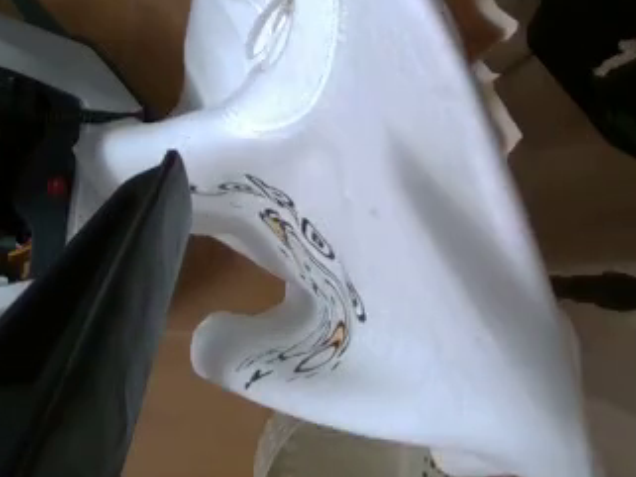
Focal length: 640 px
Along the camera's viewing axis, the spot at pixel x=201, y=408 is 1.275 m out.
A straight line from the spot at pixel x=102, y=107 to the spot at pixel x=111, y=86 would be 0.041 m long.
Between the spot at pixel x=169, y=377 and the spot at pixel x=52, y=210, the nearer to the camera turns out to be the spot at pixel x=52, y=210.
